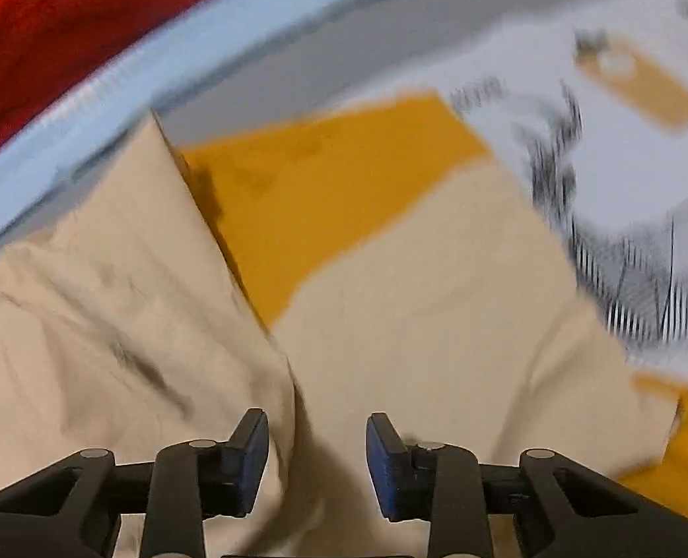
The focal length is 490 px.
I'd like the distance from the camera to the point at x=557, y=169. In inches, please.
11.2
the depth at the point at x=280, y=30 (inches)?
20.1
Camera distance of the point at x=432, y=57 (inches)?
15.7
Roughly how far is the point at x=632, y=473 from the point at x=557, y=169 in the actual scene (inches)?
7.4
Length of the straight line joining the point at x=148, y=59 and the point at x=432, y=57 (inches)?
13.7
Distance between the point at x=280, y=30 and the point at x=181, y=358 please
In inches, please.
17.1
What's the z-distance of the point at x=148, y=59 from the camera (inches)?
20.9
